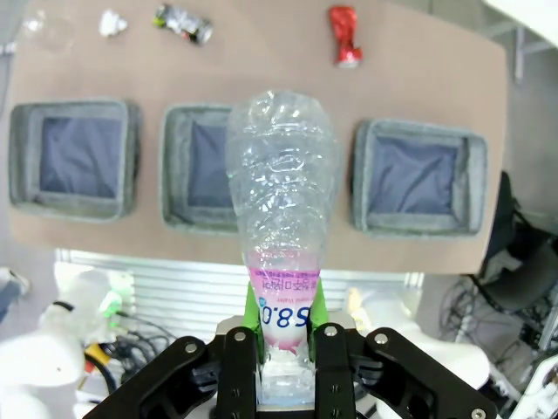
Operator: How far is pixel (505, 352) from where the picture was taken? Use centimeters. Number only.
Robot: 204.8
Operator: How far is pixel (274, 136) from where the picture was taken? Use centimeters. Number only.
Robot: 12.5
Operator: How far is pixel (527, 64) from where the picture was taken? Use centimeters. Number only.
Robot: 154.4
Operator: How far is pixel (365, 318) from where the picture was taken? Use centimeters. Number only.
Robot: 80.9
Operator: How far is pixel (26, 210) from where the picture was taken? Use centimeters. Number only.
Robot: 50.7
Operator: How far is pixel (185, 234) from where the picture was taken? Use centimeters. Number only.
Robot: 62.8
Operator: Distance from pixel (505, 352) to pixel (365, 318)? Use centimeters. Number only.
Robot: 228.6
